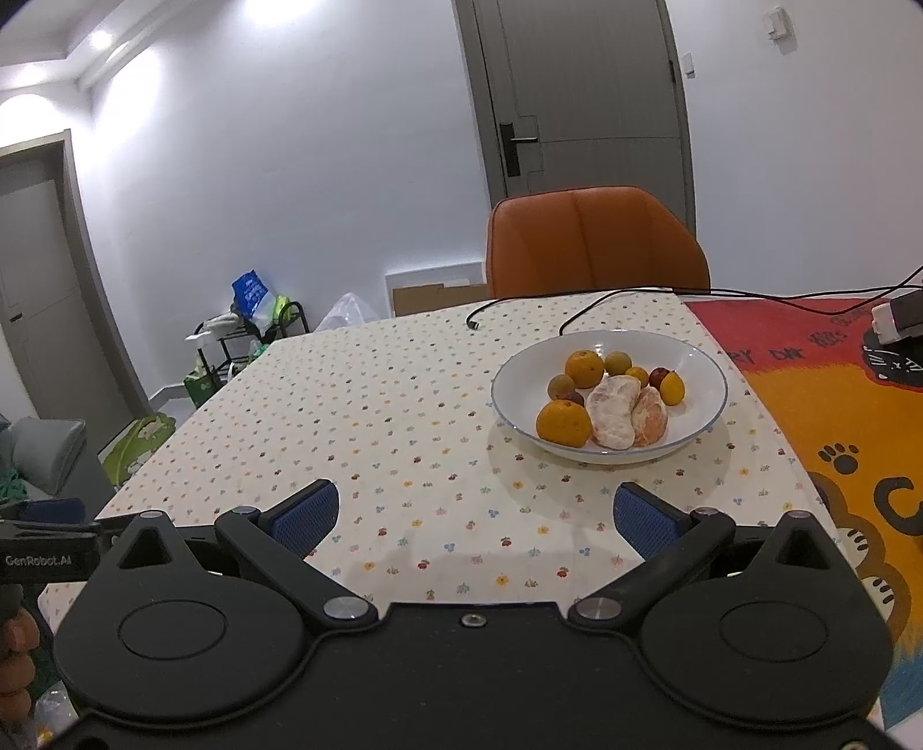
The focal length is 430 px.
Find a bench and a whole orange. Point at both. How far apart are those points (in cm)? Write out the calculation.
Bench: pixel (375, 415), depth ~ 45.4 cm
Whole orange: pixel (563, 424), depth ~ 32.3 cm
Offset in the image plane ~ 17.4 cm
Depth offset = 45.4 - 32.3 = 13.1 cm
Total distance = sqrt(offset in the image plane**2 + depth offset**2) = sqrt(17.4**2 + 13.1**2) = 21.8 cm
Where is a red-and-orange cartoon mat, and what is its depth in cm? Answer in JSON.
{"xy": [837, 415], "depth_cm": 30.7}
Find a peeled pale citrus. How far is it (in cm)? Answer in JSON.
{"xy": [615, 411], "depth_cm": 34.5}
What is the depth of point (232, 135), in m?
1.627
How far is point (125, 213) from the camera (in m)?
1.834
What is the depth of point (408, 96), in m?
1.530
